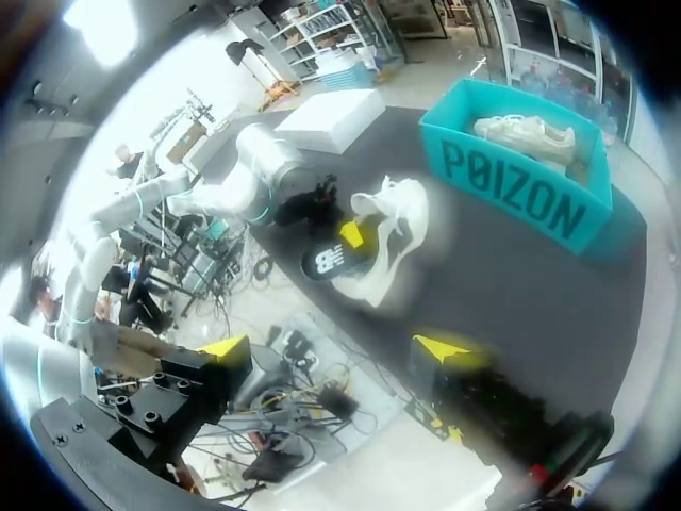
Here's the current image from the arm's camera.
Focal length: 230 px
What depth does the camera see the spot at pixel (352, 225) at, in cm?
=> 35.8 cm
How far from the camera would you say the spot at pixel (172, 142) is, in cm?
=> 315.5 cm
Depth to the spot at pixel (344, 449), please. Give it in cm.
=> 78.4 cm
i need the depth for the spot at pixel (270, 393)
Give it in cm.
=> 100.5 cm
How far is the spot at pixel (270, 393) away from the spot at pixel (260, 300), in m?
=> 0.779 m
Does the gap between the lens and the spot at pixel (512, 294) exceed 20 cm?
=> Yes
